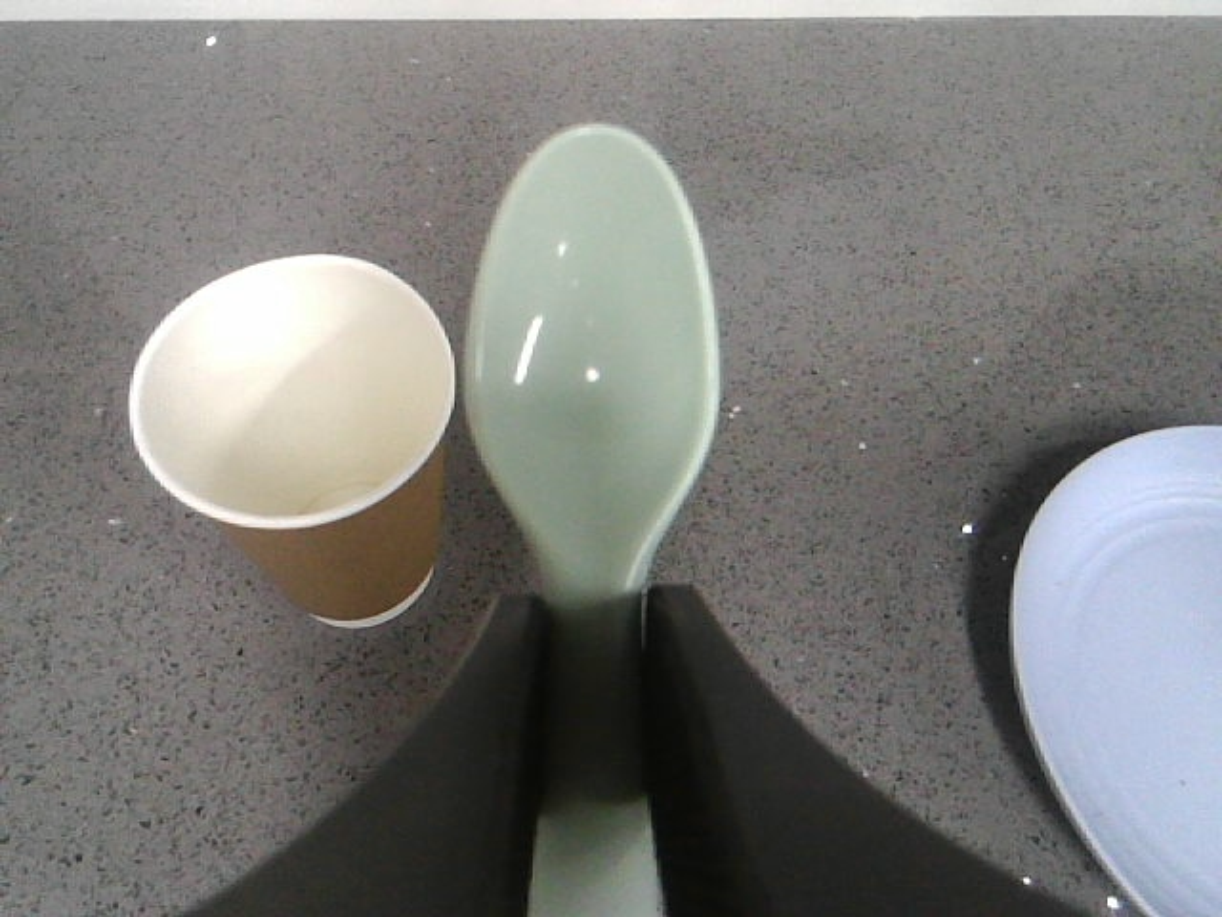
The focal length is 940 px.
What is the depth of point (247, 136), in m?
0.48
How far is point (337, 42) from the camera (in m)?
0.52
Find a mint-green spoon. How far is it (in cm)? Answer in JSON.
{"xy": [592, 333], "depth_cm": 12.5}
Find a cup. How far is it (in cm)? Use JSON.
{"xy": [291, 405], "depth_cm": 31.6}
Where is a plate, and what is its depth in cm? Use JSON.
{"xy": [1117, 577], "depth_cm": 37.6}
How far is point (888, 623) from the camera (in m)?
0.37
